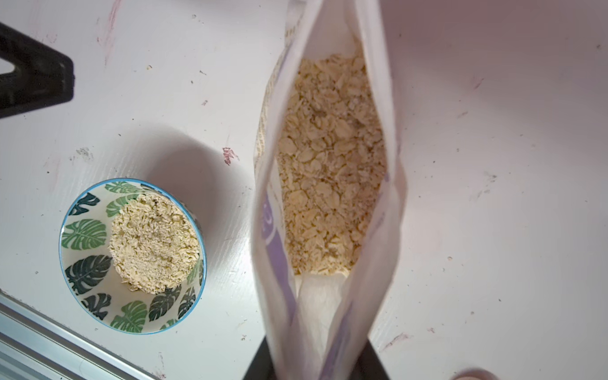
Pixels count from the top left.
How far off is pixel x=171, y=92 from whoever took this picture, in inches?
I'd say 10.8 in.
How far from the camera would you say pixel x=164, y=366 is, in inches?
Looks like 12.9 in.
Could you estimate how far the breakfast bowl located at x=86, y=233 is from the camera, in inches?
Somewhere near 10.3 in.
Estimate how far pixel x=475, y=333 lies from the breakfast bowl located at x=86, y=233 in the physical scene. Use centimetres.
About 36.2 cm apart.
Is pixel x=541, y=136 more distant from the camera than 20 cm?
Yes.
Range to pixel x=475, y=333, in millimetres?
I'd say 289 mm.
